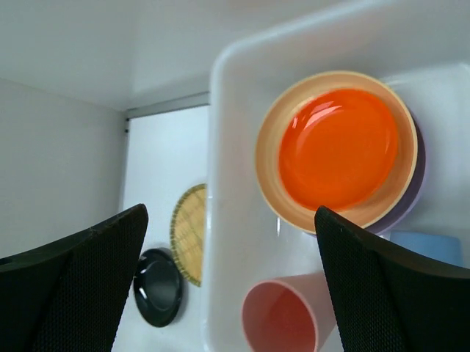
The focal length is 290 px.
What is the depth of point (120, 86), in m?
0.558
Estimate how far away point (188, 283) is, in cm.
53.4
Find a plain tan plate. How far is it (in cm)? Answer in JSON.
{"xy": [371, 210], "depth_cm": 31.9}
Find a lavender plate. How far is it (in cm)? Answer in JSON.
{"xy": [404, 207], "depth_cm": 30.8}
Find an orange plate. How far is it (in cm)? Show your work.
Position in the image: (340, 143)
Endpoints: (280, 149), (396, 149)
Size in pixels = 396 - 280 = 116 px
True size ≈ 14.2 cm
Distance = focal length × true size / size in pixels = 290 × 14.2 / 116 = 35.5 cm
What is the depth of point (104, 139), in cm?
71.6
